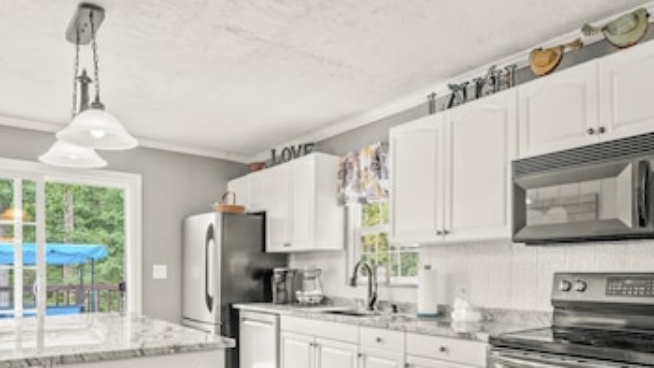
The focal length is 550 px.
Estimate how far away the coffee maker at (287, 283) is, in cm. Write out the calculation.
Endpoints: (286, 267), (286, 304)
Physical span ≈ 32.3 cm
Apparent span = 304 − 267 = 37 px
Distance = focal length × physical span ÷ apparent span = 550 × 32.3 ÷ 37 = 480.1 cm
